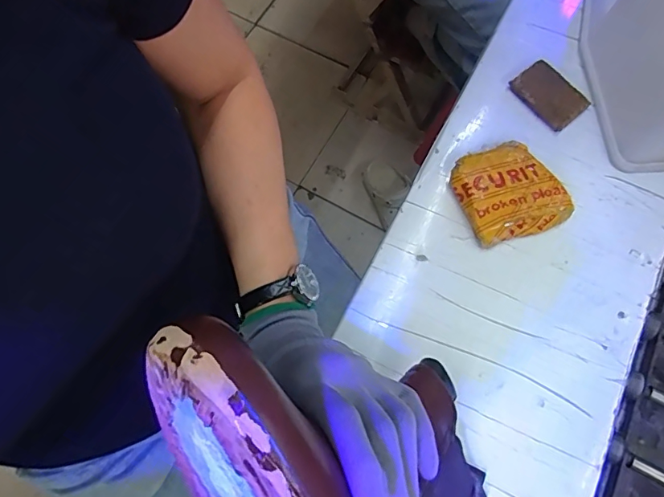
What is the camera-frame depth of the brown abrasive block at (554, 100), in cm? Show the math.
Opposite edges: (524, 69), (575, 120)
Real span parallel to the image plane ≈ 7.3 cm
Span in the image = √((575 − 524)² + (120 − 69)²) = 72 px
Focal length ≈ 470 px
Distance = focal length × real span ÷ span in the image = 470 × 7.3 ÷ 72 = 47.7 cm
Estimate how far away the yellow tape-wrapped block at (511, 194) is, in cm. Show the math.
Opposite edges: (489, 148), (532, 235)
Real span parallel to the image plane ≈ 9.1 cm
Span in the image = √((532 − 489)² + (235 − 148)²) = 97 px
Distance = focal length × real span ÷ span in the image = 470 × 9.1 ÷ 97 = 44.1 cm
